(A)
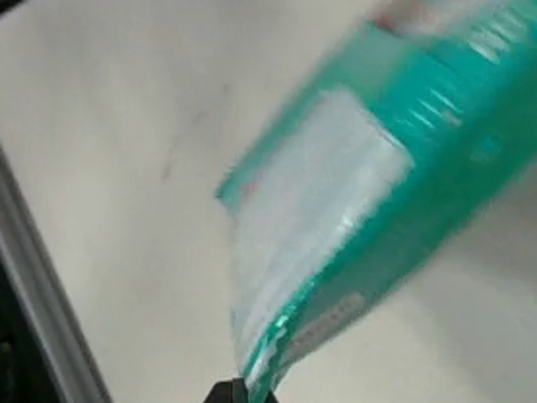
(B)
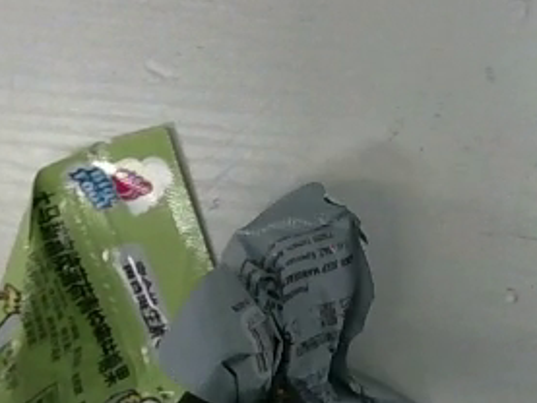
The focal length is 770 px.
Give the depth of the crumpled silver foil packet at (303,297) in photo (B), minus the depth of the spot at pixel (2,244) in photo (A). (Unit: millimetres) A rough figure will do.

-344 mm

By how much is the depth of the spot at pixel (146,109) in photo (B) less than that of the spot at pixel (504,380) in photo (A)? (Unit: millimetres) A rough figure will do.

78 mm

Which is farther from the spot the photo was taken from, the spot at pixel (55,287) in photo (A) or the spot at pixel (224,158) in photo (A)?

the spot at pixel (55,287) in photo (A)

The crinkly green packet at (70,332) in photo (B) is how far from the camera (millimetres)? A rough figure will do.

169 mm

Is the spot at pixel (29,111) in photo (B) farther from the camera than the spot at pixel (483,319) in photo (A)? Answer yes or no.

no

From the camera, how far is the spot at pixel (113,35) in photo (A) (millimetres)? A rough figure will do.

405 mm

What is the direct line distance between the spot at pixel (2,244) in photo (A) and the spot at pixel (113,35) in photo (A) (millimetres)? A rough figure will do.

163 mm

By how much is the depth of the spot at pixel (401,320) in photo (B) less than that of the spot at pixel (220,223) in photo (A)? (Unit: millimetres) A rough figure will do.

176 mm

